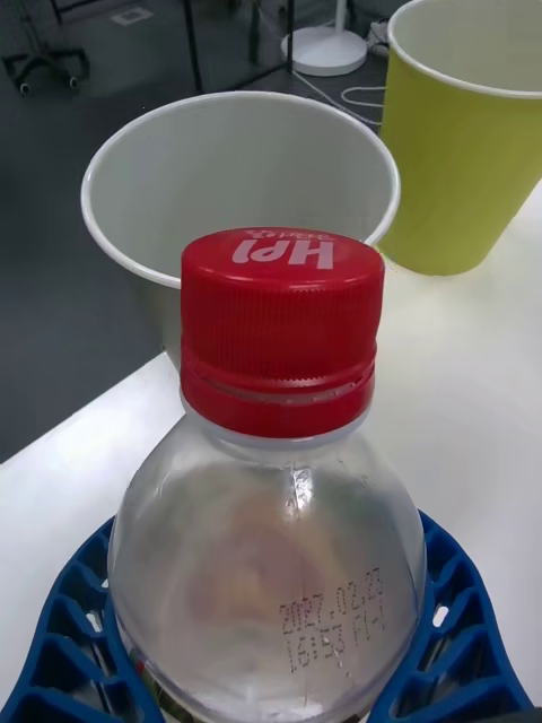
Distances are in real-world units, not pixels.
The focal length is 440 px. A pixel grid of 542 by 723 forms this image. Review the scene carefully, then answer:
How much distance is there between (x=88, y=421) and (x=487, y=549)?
0.389m

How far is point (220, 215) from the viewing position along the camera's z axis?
1.382 feet

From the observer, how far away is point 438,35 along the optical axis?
0.466 metres

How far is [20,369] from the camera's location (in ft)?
4.640

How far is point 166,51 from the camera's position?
249.7 cm

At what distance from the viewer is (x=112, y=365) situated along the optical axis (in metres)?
1.419

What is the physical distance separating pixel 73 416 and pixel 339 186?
333 mm

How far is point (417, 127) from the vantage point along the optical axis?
40.4 centimetres

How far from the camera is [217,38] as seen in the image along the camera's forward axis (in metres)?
2.564

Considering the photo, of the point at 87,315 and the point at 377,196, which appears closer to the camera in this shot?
the point at 377,196

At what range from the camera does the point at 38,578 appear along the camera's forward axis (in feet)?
1.216

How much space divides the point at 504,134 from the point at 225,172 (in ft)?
0.794

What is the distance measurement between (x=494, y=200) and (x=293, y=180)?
0.215 meters

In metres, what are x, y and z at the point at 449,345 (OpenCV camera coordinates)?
(0.202, -0.021, 0.496)

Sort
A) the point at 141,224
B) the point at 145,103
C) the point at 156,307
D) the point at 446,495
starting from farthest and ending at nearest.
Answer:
1. the point at 145,103
2. the point at 446,495
3. the point at 141,224
4. the point at 156,307

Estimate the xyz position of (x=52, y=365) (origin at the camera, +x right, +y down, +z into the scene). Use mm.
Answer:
(-697, 5, 1422)

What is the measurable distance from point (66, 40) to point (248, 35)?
1.089 m

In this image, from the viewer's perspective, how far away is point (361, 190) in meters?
0.335

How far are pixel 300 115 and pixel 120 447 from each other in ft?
1.100

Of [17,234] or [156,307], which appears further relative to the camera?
[17,234]

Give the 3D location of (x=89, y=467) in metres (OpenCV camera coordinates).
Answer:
(-0.171, 0.098, 0.421)

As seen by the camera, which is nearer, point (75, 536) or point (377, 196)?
point (377, 196)

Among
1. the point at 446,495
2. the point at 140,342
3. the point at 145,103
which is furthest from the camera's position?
the point at 145,103
